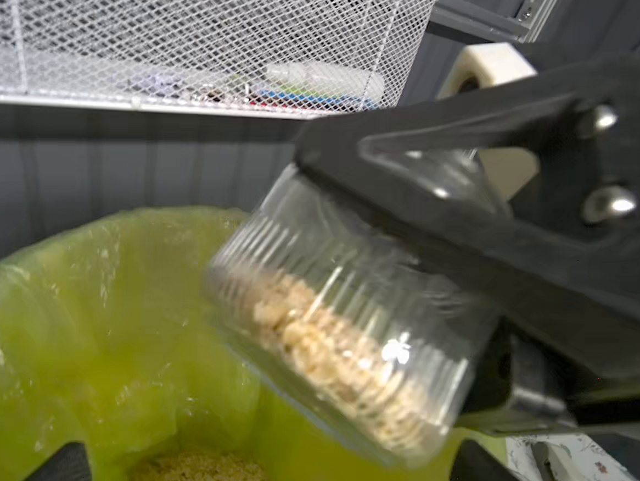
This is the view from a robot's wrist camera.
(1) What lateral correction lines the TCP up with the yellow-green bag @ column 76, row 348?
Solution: Left 122 mm
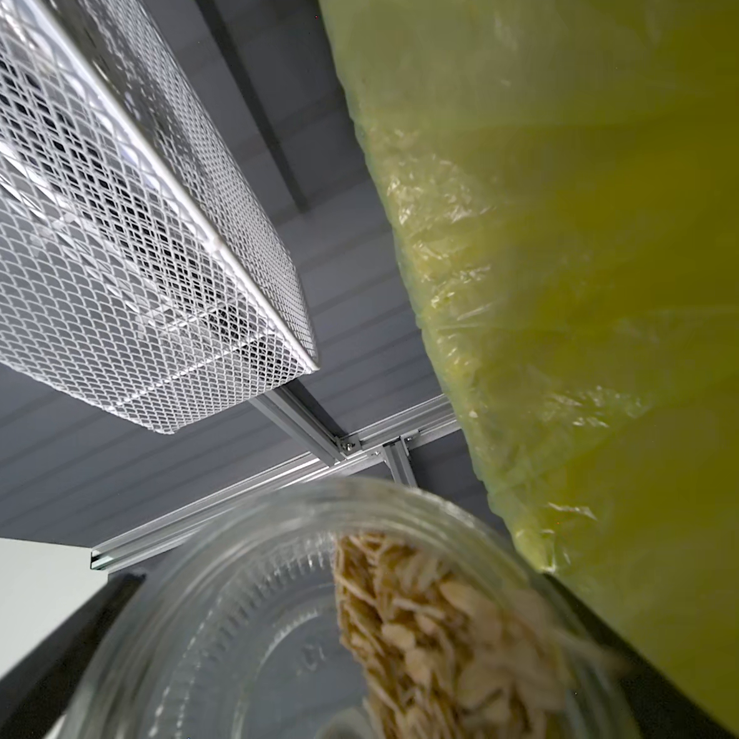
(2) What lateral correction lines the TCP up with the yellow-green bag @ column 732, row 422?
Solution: Right 123 mm
